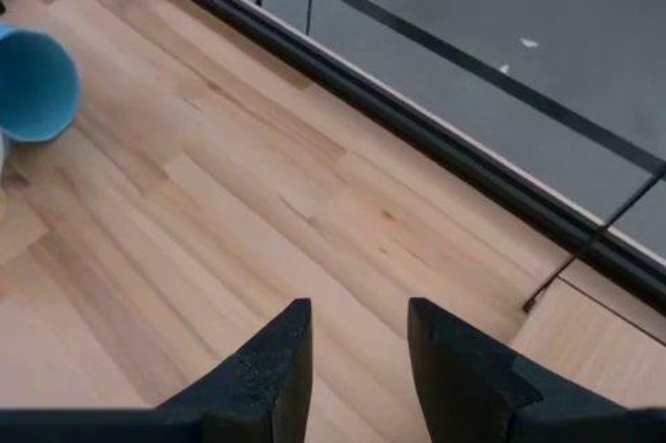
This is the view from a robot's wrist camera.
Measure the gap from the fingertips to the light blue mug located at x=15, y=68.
about 0.429 m

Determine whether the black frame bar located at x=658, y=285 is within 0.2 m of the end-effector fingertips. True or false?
false

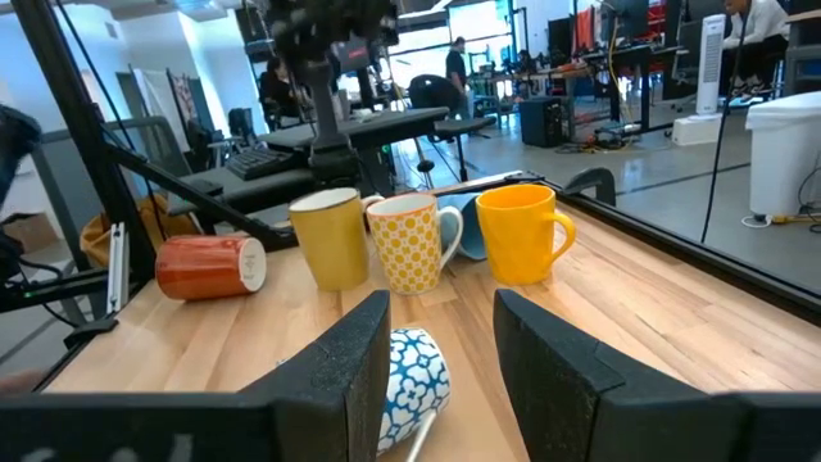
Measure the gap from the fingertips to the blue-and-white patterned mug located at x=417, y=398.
about 0.188 m

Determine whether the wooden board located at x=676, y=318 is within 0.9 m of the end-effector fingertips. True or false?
true

